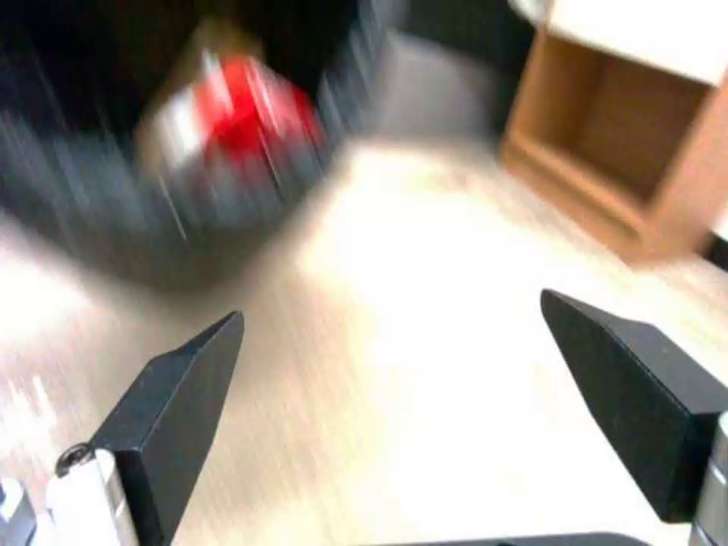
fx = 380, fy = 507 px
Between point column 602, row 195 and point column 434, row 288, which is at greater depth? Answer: Point column 602, row 195 is further away.
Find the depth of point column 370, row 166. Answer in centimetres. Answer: Its depth is about 86.5cm.
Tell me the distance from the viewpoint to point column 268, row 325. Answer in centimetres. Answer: About 43.8cm.
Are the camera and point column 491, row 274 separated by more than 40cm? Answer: yes
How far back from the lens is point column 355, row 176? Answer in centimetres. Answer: The camera is 80.8cm from point column 355, row 176.
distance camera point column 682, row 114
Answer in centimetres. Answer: Approximately 86.9cm.
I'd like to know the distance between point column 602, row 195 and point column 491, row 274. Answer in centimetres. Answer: My estimate is 39.5cm.
